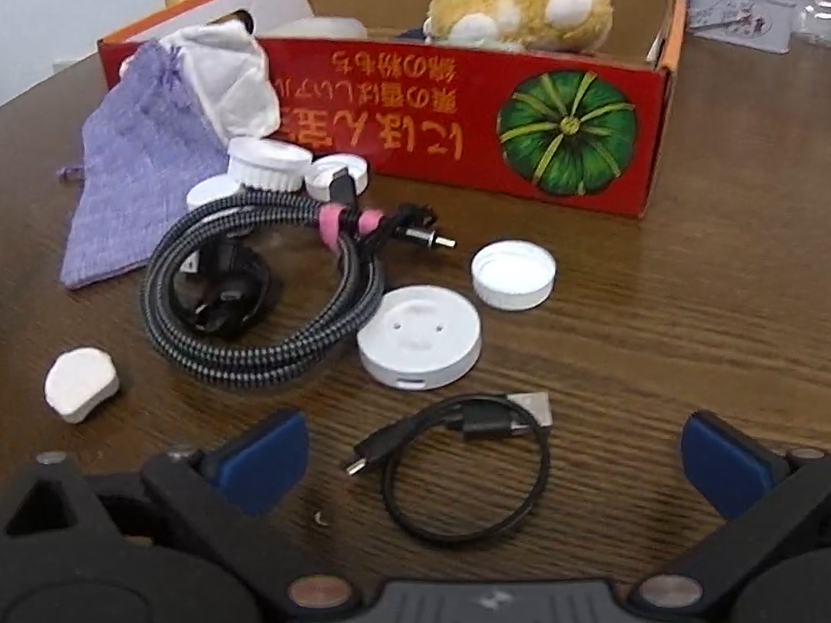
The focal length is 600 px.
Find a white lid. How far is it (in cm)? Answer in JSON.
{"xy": [513, 274], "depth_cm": 21.4}
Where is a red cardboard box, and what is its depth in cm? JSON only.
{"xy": [465, 122], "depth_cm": 25.3}
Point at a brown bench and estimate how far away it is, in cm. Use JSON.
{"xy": [778, 274], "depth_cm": 23.3}
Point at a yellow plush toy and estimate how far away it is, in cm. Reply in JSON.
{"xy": [521, 6], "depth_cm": 29.1}
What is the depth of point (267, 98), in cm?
26.1
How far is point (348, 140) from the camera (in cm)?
27.7
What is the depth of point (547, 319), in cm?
21.0
